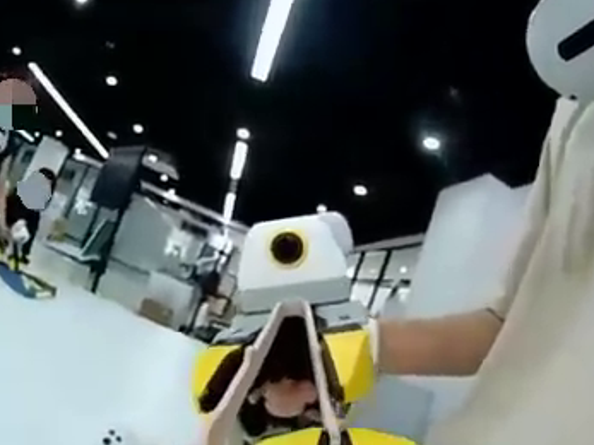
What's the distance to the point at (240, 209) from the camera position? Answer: That's 567 cm.
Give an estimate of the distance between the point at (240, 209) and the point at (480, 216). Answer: My estimate is 385 cm.
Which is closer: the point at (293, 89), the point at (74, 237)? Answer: It looks like the point at (293, 89) is nearer.
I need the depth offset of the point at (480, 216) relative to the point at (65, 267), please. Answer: The point at (480, 216) is 85 cm farther back.
